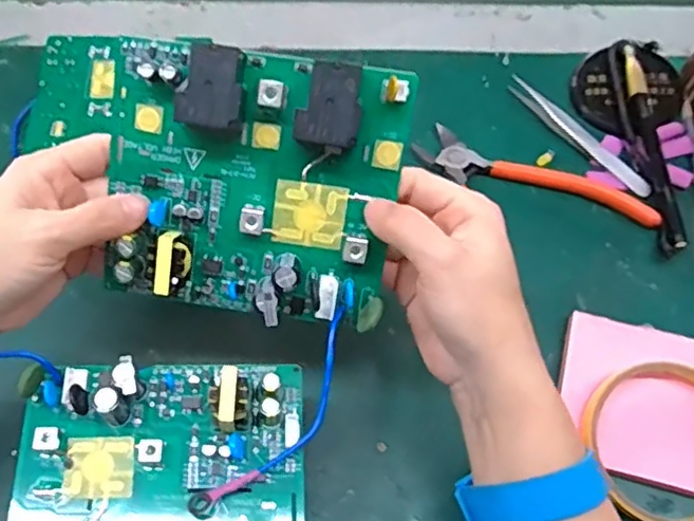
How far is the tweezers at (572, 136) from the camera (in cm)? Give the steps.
Edges: (511, 81), (647, 197)
Real size across the view ≈ 11.7 cm
Size in pixels = √((647 - 511)² + (197 - 81)²) = 179 px
Focal length ≈ 630 px
Depth = focal length × real size / size in pixels = 630 × 11.7 / 179 = 41.2 cm
